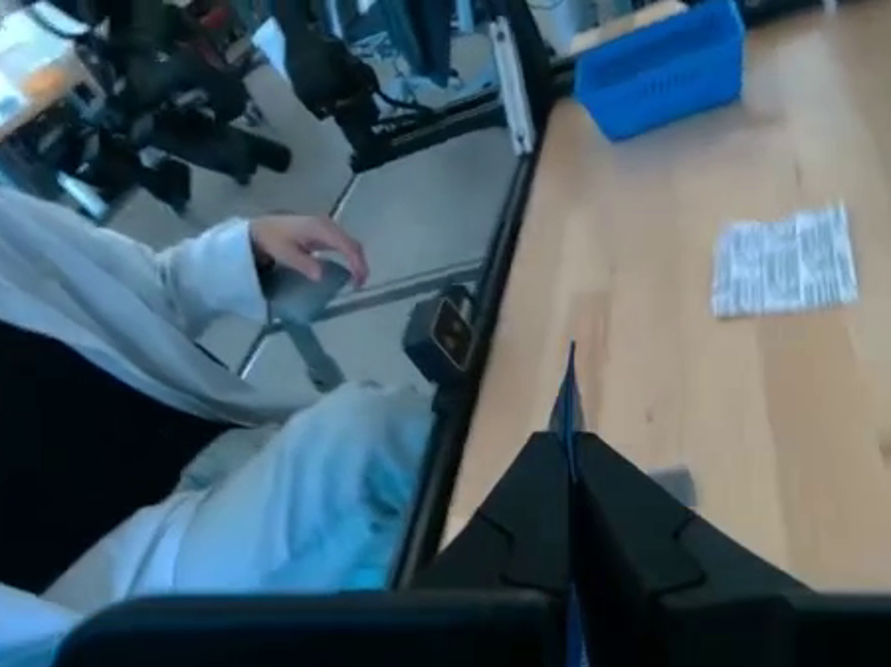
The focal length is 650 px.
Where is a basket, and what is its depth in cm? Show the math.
Pixel: (662, 72)
Edges: (580, 100), (743, 43)
Size in the image = √((743 - 580)² + (100 - 43)²) = 173 px
Physical size ≈ 14.5 cm
Depth = focal length · physical size / size in the image = 650 · 14.5 / 173 = 54.5 cm
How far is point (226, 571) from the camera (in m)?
0.579
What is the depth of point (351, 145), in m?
0.859
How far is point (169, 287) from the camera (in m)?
0.715
